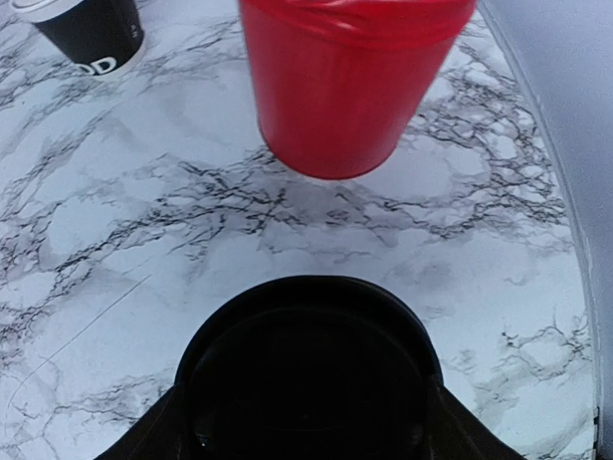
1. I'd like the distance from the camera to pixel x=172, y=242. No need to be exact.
Somewhere near 0.22 meters.
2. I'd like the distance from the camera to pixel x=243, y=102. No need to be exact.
Somewhere near 0.24 meters.
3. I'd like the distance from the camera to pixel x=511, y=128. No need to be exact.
Somewhere near 0.25 meters.
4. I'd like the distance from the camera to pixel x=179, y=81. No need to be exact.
Somewhere near 0.24 meters.
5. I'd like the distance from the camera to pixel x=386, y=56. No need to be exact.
Somewhere near 0.11 meters.
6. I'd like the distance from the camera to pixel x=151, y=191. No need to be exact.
Somewhere near 0.22 meters.
